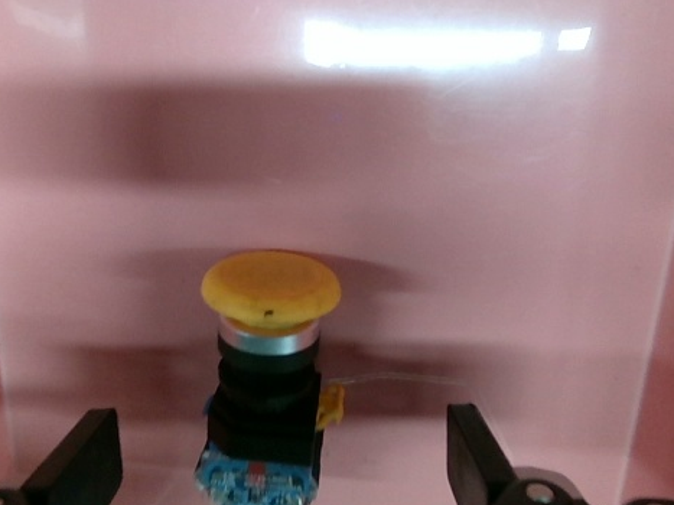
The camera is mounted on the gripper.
At what distance from the camera does the round orange cap appear? Reply in plain English. If it isn't there, say "unknown".
16.4 cm.
Is there a button in view? Yes or no?
Yes
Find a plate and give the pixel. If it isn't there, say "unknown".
unknown
